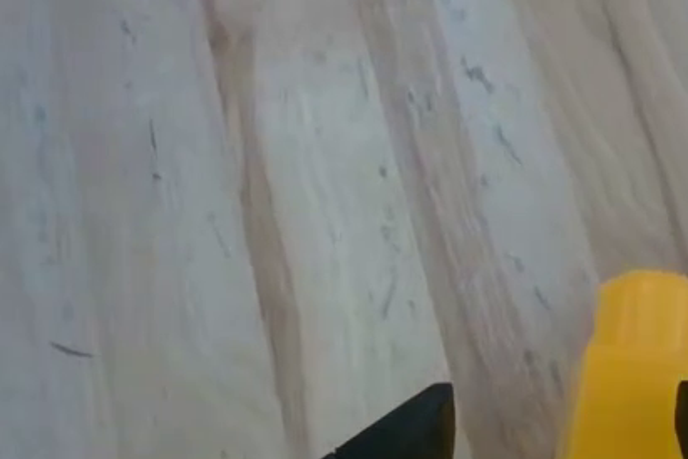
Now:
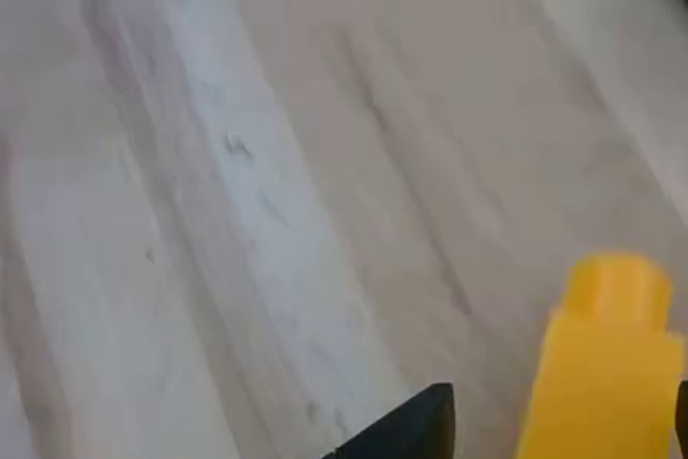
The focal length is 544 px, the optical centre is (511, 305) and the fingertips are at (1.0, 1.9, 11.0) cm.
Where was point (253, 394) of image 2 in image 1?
[473, 331]
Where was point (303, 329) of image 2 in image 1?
[528, 273]
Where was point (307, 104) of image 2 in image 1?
[552, 38]
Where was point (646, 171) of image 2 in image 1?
out of view
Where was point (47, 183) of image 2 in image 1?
[288, 80]
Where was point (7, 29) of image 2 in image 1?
out of view
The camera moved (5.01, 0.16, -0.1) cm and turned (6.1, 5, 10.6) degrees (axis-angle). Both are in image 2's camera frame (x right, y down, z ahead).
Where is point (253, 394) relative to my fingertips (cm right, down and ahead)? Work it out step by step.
Same point in image 1: (473, 331)
Lens distortion: small
Corrected for the turn = (473, 331) rotated by (-6.1, -5, -10.6) degrees = (435, 401)
Parallax in x = 435 - 253 = 182 px
Pixels from centre = 435 - 511 = -76 px
Depth = (focal length * move right - pixels from centre * move ahead) / parallax = (544 * 5.01 - (-76) * (-0.1)) / 182 = (2725.44 - 7.6) / 182 = 2717.84 / 182 = 14.9 cm
Right of the camera = (x - centre x) * depth / focal length = (253 - 511) * 14.9 / 544 = -7.1 cm
Down from the camera = (y - centre y) * depth / focal length = (394 - 305) * 14.9 / 544 = 2.4 cm
Offset = (right, down, depth) - fingertips = (-7.1, 2.4, 14.9) - (1.0, 1.9, 11.0) = (-8.1, 0.5, 3.9) cm
Between the fingers? no
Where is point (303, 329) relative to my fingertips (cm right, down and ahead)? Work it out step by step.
Same point in image 1: (528, 273)
Lens distortion: small
Corrected for the turn = (528, 273) rotated by (-6.1, -5, -10.6) degrees = (480, 332)
Parallax in x = 480 - 303 = 177 px
Pixels from centre = 480 - 511 = -31 px
Depth = (focal length * move right - pixels from centre * move ahead) / parallax = (544 * 5.01 - (-31) * (-0.1)) / 177 = (2725.44 - 3.1) / 177 = 2722.34 / 177 = 15.4 cm
Right of the camera = (x - centre x) * depth / focal length = (303 - 511) * 15.4 / 544 = -5.9 cm
Down from the camera = (y - centre y) * depth / focal length = (329 - 305) * 15.4 / 544 = 0.7 cm
Offset = (right, down, depth) - fingertips = (-5.9, 0.7, 15.4) - (1.0, 1.9, 11.0) = (-6.9, -1.2, 4.4) cm
Between the fingers? no
